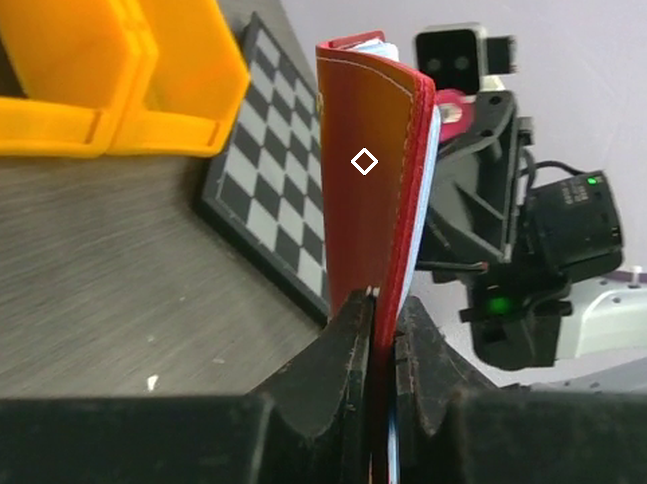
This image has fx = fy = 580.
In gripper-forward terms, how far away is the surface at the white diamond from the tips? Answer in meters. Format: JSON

{"value_m": 0.014}

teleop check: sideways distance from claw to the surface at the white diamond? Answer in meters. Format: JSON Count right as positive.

{"right_m": -0.003}

